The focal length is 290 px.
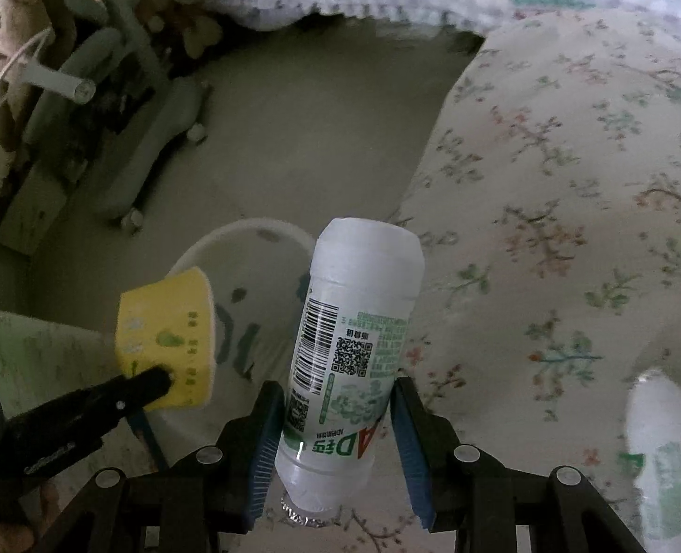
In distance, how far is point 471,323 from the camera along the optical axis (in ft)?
0.473

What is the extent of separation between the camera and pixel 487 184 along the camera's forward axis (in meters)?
0.181

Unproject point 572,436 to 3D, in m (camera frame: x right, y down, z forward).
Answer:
(0.109, 0.073, 0.100)

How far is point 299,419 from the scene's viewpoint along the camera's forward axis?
99 millimetres

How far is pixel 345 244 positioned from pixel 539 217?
0.442 ft

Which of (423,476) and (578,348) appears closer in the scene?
(423,476)

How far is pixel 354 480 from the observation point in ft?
0.329

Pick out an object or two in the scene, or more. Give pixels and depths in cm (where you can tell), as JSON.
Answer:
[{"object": "bin", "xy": [244, 228]}, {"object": "floral quilt", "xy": [548, 215], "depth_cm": 15.5}, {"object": "white plastic bottle", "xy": [357, 316], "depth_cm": 9.5}]

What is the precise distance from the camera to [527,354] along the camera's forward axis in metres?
0.127

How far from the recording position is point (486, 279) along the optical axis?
0.152 metres

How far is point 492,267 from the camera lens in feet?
0.506

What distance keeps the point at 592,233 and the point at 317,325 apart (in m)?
0.171

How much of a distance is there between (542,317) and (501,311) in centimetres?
2.3

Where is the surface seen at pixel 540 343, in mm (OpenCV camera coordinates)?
(98, 32, 127)

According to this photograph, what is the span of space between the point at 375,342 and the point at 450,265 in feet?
0.290

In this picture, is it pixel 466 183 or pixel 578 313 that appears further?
pixel 466 183

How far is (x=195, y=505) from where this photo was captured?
0.161 feet
